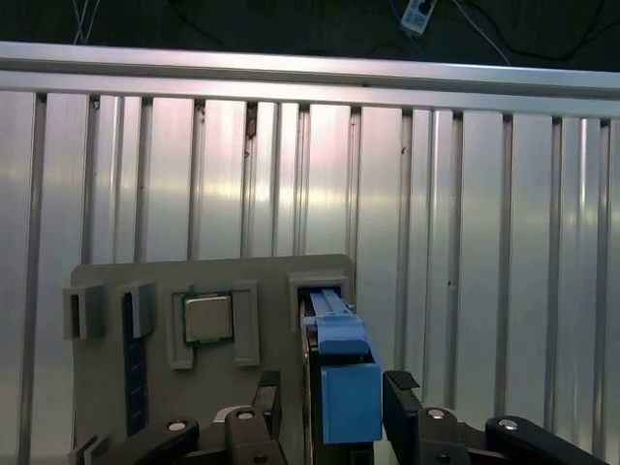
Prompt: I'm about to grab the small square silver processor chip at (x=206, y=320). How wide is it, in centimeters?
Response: 3 cm

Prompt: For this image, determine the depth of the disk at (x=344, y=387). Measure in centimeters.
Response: 13 cm

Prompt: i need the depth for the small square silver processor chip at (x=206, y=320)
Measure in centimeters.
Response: 27 cm

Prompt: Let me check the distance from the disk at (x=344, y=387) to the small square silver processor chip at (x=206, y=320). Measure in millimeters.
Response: 164 mm

